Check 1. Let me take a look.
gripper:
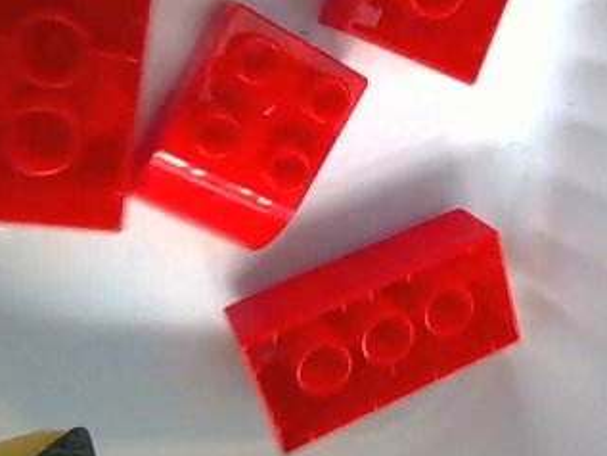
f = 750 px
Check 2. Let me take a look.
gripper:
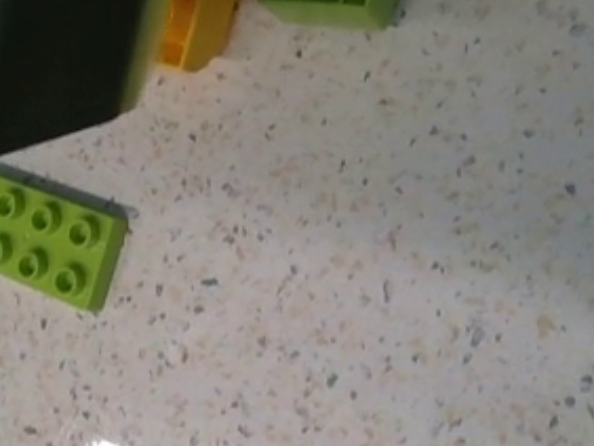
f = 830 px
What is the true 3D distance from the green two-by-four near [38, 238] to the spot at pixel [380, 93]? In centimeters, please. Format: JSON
{"estimate_cm": 11.7}
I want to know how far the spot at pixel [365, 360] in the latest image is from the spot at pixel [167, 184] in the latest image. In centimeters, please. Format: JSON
{"estimate_cm": 8.3}
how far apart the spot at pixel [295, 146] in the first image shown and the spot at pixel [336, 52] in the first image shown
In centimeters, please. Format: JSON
{"estimate_cm": 2.9}
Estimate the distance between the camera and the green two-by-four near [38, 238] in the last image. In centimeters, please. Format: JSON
{"estimate_cm": 26.5}
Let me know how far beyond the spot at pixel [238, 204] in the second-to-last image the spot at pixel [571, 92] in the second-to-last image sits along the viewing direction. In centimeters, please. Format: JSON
{"estimate_cm": 3.1}
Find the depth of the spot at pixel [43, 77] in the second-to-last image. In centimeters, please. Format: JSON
{"estimate_cm": 13.1}
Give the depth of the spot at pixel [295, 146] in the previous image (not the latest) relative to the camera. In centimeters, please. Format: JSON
{"estimate_cm": 15.4}
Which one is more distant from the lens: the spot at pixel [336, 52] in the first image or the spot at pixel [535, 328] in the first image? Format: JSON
{"estimate": "spot at pixel [535, 328] in the first image"}
